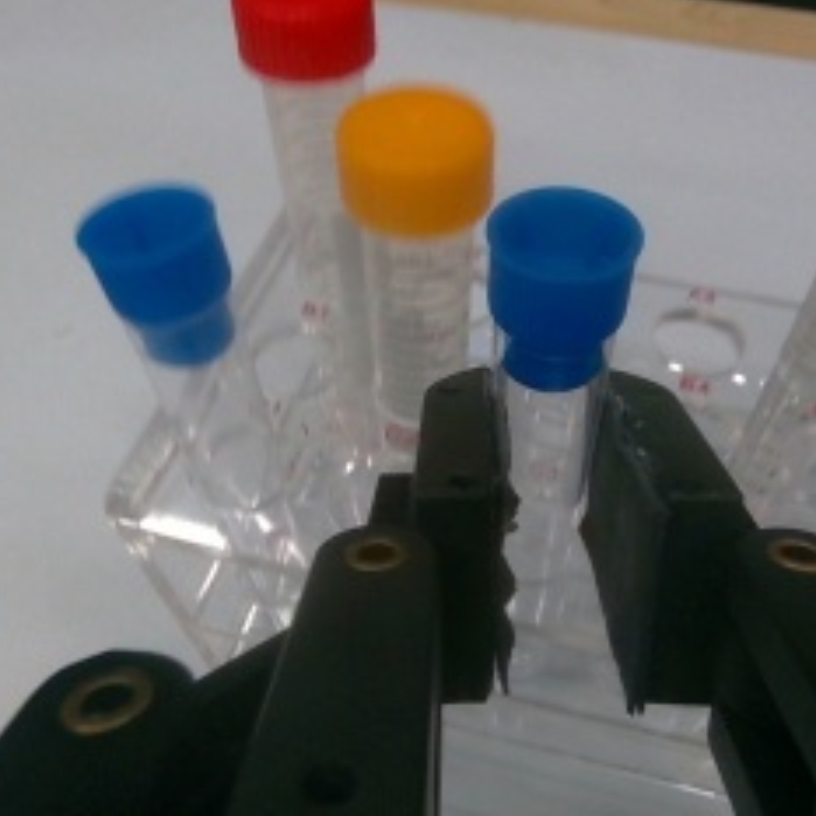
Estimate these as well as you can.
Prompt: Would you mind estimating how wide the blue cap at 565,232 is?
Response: 13 millimetres

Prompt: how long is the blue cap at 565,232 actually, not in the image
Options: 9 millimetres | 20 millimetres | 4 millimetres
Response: 20 millimetres

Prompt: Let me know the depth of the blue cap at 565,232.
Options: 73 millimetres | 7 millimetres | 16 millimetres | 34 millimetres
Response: 73 millimetres

